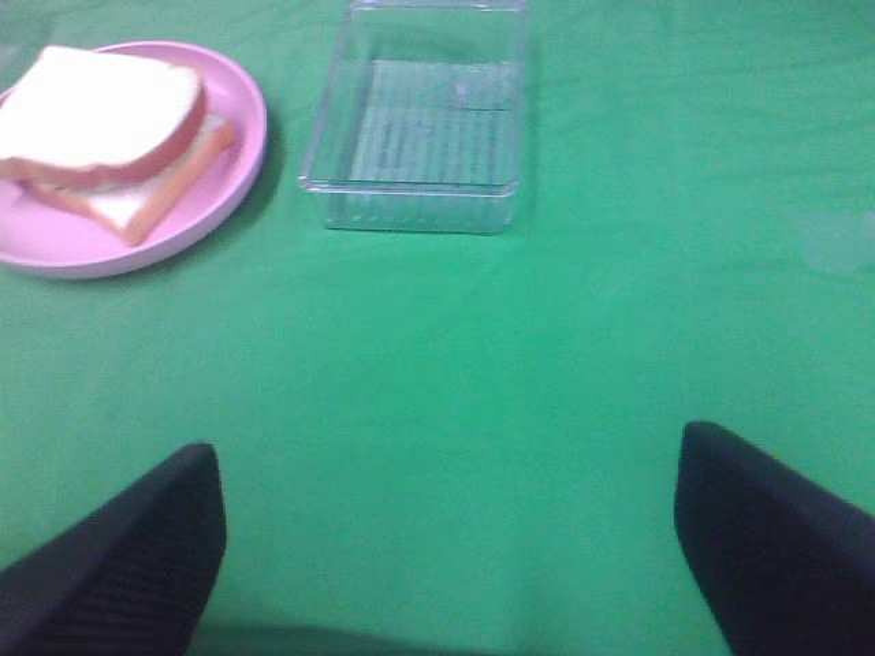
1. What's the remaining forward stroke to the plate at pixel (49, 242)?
13.3 in
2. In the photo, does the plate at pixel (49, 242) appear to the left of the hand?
Yes
